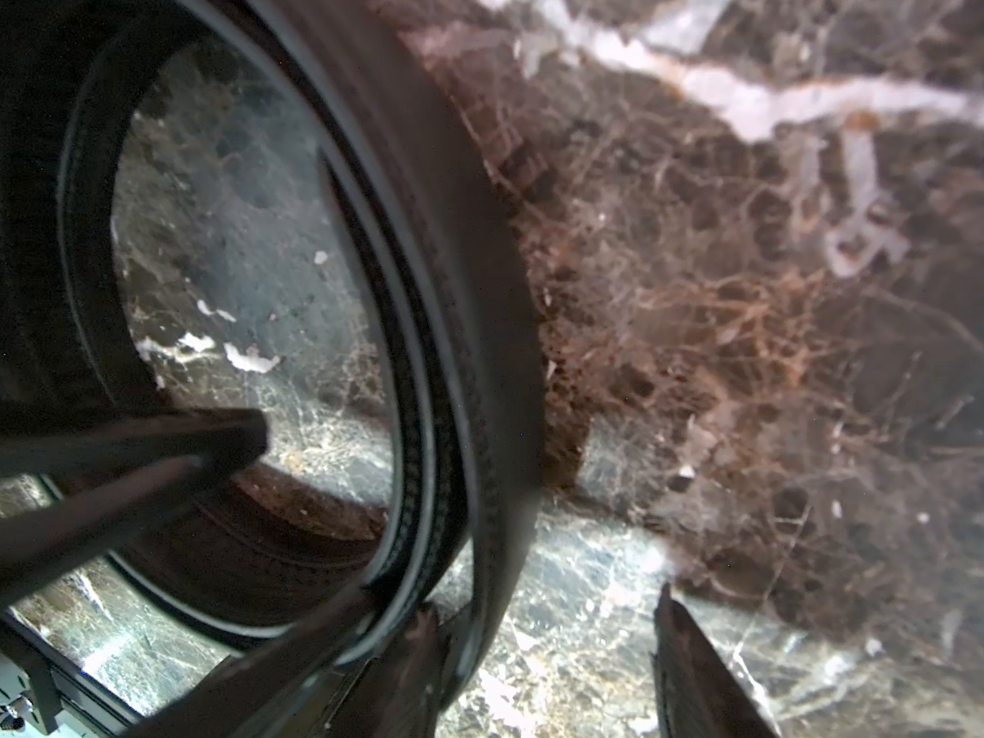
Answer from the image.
**Question:** How much higher or lower than the tool line is the coiled black belt, as seen by the wrist camera (mm)? A rough figure will do.
**Answer:** 105 mm up

**Question:** tcp to the coiled black belt along the approach axis, how far
I need it in mm. A rough figure will do.
**Answer:** 56 mm

**Question:** With respect to the gripper, is the coiled black belt located on the left or on the right?
**Answer:** left

